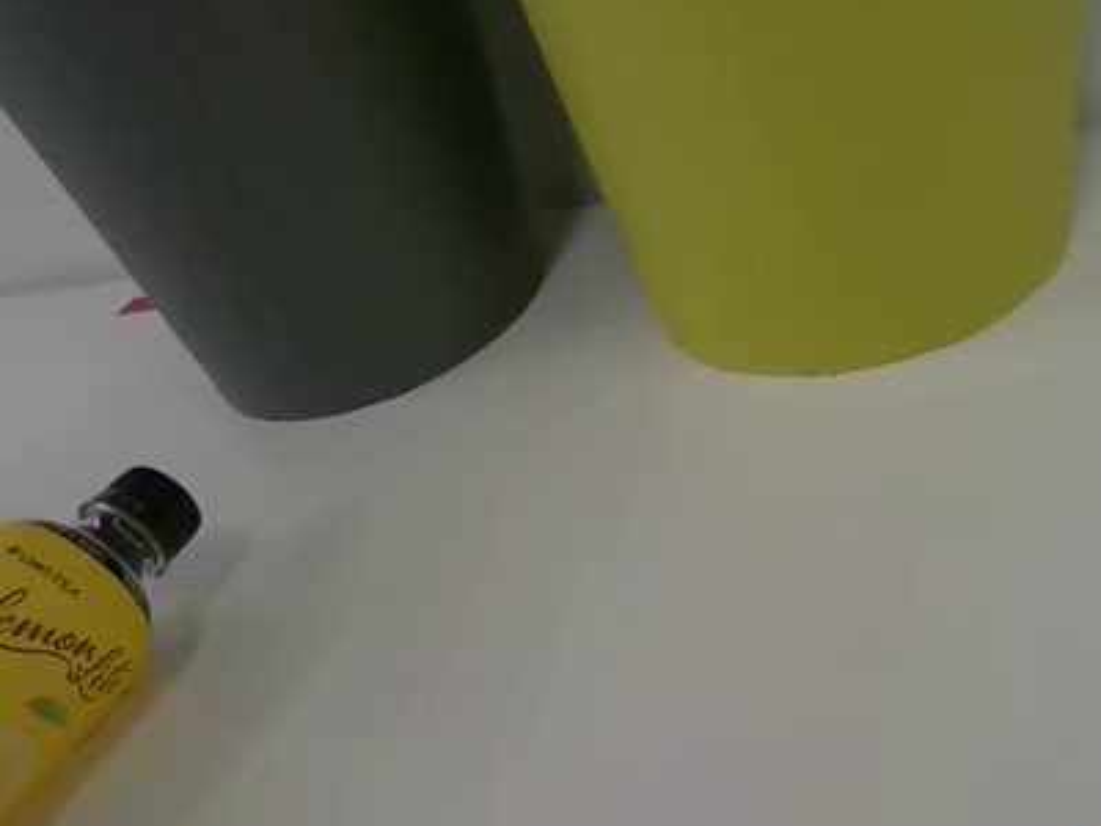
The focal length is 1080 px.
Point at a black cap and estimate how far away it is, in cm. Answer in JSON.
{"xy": [158, 502], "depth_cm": 34.7}
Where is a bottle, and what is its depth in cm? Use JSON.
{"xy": [70, 626], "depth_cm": 30.1}
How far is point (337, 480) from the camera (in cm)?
40.9
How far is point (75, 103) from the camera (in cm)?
36.0
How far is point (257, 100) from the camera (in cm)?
36.2
